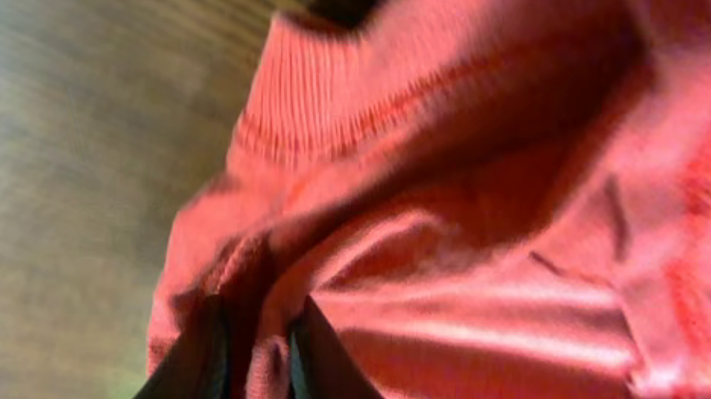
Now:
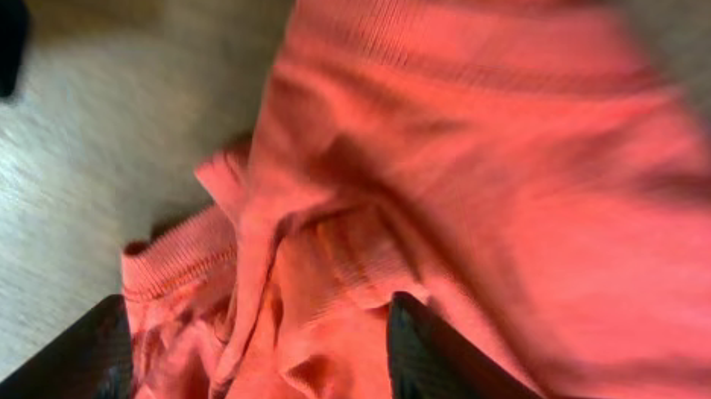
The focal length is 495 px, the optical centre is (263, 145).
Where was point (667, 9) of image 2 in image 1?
out of view
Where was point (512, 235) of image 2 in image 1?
out of view
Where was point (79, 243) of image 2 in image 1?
[100, 28]
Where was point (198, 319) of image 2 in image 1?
[400, 203]
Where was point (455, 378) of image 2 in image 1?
on the gripper
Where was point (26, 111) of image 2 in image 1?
out of view
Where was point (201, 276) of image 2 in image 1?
[438, 112]
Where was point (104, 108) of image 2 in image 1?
out of view
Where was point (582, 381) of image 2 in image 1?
out of view
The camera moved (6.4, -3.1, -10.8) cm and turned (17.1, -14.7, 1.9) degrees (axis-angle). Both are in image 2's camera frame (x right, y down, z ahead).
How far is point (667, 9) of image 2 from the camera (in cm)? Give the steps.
Match in image 1: out of view, so can't triangulate
Estimated depth ≈ 12.1 cm
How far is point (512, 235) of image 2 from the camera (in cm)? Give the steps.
Match in image 1: out of view, so can't triangulate
Estimated depth ≈ 14.6 cm
